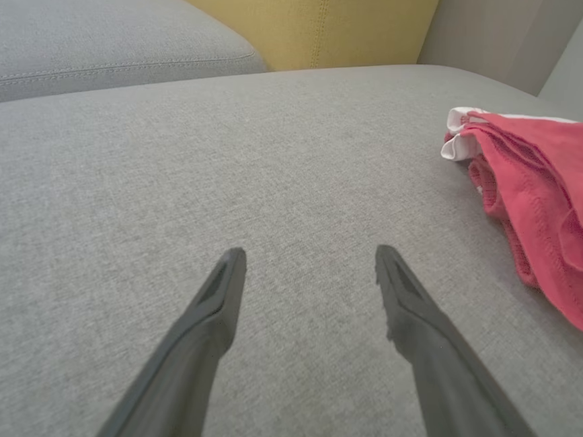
> Compute the depth of the yellow pillow near (316, 12) in camera coordinates. (in millimetres) Number only.
520
> Judging from the image, how far is the spot at pixel (146, 280) from the yellow pillow near (316, 12) in millimetres? Number only.
529
> How do the spot at pixel (189, 107) and the spot at pixel (491, 308) compare, which is closer to the camera?
spot at pixel (491, 308)
> Tell me how far into the scene the spot at pixel (146, 280) sits, measured from the camera. (in millimetres) Number only.
136
> Compute the depth of the spot at pixel (433, 104) in camera coordinates. (in millimetres) Number only.
337
> Depth to the spot at pixel (125, 216), please. (in millimetres) Number only.
160
> Not the pixel distance, the real one: how far is the spot at pixel (110, 163) from the spot at pixel (189, 107) in millimetres? Number only.
94
